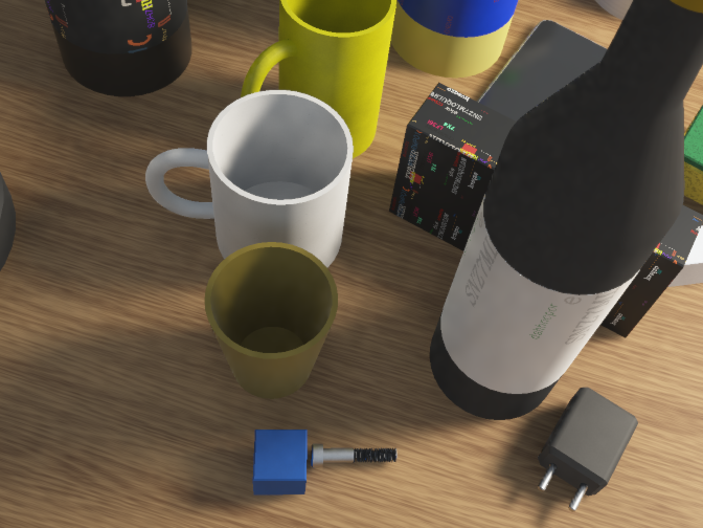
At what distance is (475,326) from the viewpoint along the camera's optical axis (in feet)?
1.35

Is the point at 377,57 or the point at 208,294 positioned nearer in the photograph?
the point at 208,294

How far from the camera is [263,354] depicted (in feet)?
1.33

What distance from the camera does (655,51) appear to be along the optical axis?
0.871 ft

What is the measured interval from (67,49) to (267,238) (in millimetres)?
205

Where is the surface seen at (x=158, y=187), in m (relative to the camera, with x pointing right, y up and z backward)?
(-0.109, 0.043, -0.484)

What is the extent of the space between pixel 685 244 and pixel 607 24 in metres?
0.28

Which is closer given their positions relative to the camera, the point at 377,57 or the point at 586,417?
the point at 586,417

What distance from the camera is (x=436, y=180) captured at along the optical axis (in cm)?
49.6

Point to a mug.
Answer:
(332,58)

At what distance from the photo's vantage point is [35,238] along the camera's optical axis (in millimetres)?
517

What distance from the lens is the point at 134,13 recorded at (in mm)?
520

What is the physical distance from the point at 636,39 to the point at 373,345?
271 mm

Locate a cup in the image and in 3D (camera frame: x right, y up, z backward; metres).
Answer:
(271, 315), at (-0.046, -0.030, -0.486)

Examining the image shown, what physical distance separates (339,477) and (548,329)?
14.9 cm

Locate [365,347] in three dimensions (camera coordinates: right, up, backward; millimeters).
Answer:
(8, -49, -497)

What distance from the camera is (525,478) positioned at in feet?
1.52

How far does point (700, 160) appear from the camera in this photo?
1.791 ft

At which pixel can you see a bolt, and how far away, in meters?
(349, 455), 0.453 meters
